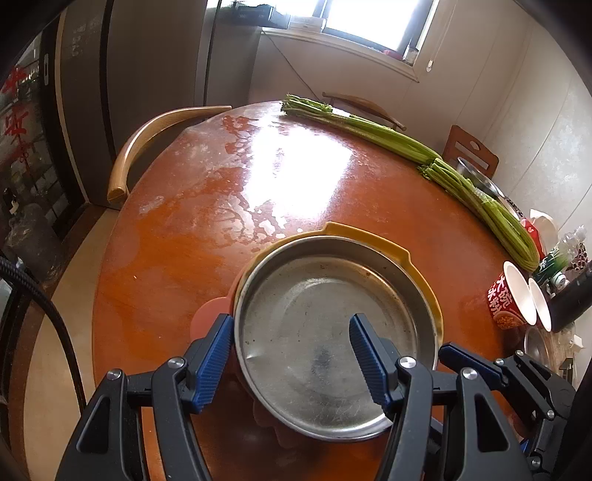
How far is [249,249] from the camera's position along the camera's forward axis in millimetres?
201

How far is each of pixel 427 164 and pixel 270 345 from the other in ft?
1.808

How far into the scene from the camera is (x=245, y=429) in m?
0.115

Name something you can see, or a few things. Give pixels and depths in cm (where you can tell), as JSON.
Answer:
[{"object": "wooden chair", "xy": [144, 139], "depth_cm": 36.8}, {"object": "round metal plate", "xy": [318, 333], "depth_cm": 13.9}, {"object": "yellow plate", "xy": [374, 237]}, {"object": "orange table", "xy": [222, 207], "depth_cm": 22.5}]

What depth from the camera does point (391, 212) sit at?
0.978 feet

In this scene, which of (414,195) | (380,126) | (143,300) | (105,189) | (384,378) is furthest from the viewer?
(105,189)

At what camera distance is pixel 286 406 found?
106 mm

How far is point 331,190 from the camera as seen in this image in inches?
11.44

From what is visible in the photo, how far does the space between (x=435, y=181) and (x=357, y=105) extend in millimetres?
896

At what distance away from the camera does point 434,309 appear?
0.487ft

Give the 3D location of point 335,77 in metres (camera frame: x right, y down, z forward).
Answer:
(0.232, -1.003, 0.945)

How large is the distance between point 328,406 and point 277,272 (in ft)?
0.301

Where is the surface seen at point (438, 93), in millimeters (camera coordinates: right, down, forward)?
(860, -978, 869)

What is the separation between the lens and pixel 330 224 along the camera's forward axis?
0.170 metres

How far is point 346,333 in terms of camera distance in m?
0.142

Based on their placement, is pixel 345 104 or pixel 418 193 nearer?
pixel 418 193

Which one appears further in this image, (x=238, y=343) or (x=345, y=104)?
(x=345, y=104)

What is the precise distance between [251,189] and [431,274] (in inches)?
9.46
